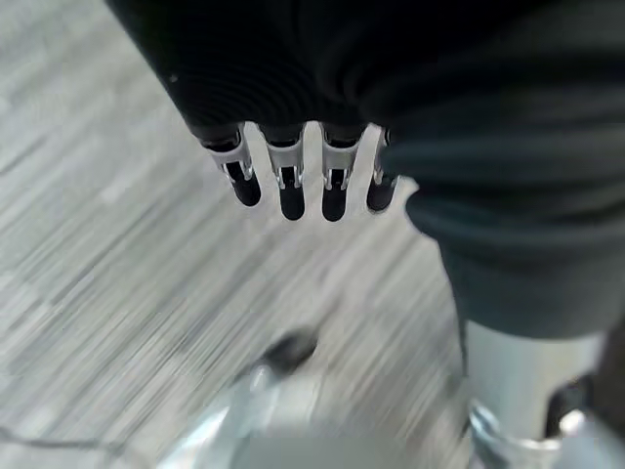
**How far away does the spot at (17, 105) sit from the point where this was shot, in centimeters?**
I'd say 61.9 centimeters.

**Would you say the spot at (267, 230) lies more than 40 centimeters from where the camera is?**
Yes

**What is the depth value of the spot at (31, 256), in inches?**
It's about 22.5 inches away.

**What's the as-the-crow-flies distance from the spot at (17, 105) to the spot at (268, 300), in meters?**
Straight line: 0.659 meters.

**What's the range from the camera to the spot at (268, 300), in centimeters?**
It's 60.4 centimeters away.

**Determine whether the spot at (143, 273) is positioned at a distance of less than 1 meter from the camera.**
Yes

